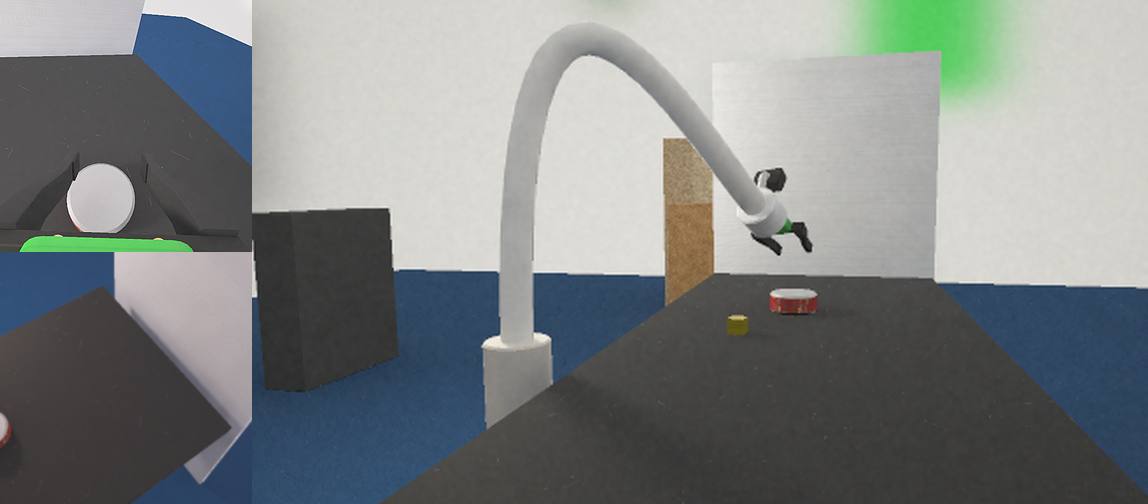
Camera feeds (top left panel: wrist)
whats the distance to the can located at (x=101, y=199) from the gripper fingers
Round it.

0.08 m from the fingertips.

